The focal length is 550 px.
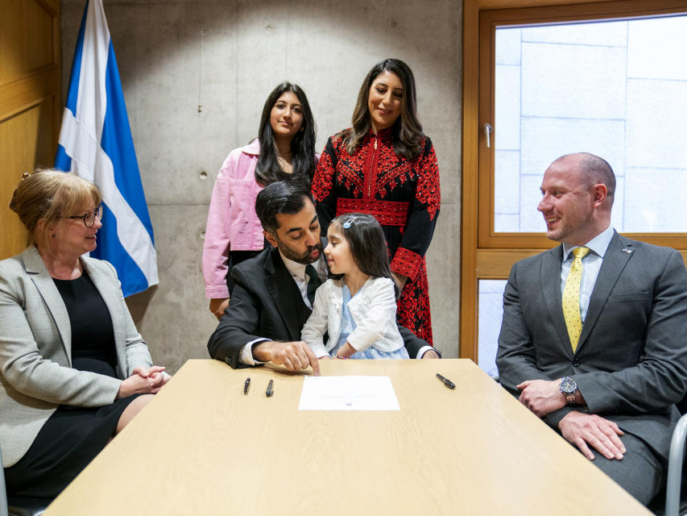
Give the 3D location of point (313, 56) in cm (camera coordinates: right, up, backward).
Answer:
(-19, 126, -341)

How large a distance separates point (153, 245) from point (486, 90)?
232 centimetres

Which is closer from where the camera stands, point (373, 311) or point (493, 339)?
point (373, 311)

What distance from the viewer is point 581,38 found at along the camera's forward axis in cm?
351

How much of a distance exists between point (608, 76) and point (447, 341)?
1.98 meters

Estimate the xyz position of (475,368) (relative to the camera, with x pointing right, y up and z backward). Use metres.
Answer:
(0.40, -0.33, -1.65)

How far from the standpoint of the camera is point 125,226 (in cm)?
321

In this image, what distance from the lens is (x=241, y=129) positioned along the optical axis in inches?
135

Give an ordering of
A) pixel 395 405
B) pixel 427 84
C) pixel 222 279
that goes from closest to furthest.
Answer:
pixel 395 405 → pixel 222 279 → pixel 427 84

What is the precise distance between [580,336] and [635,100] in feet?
7.96

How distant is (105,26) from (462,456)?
3.22m

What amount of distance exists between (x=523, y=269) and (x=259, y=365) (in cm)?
98

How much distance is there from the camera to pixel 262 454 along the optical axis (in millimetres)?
1002

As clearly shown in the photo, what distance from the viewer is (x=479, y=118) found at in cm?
351

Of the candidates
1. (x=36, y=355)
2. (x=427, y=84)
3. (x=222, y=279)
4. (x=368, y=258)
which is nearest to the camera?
(x=36, y=355)

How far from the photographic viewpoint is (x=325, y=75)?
341 cm

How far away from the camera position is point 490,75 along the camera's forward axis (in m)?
3.50

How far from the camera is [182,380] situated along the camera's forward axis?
1502 mm

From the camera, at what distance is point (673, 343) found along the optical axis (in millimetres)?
1619

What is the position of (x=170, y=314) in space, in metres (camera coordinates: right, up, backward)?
(-1.12, -0.36, -3.51)

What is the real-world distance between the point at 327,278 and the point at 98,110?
2023mm

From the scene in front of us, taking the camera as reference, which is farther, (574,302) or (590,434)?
(574,302)

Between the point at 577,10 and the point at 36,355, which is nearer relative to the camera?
the point at 36,355
